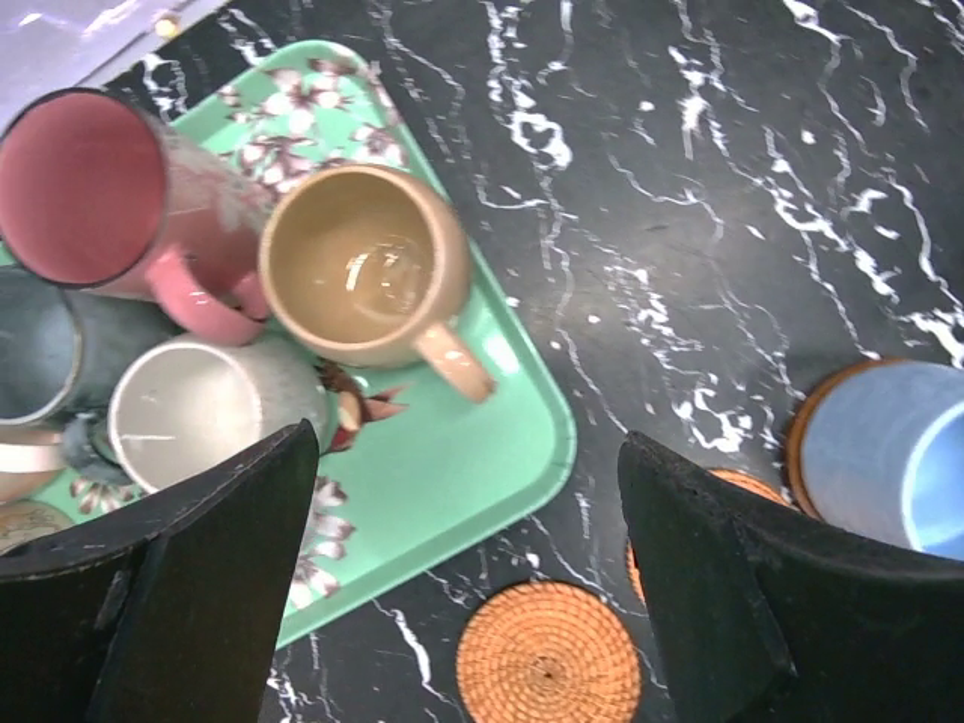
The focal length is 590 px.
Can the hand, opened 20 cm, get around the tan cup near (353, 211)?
yes
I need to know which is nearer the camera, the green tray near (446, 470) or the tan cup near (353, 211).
The tan cup is nearer.
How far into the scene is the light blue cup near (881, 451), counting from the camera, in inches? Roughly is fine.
It's roughly 10 in from the lens.
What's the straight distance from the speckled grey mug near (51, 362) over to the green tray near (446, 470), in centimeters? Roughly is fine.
My estimate is 25 cm.
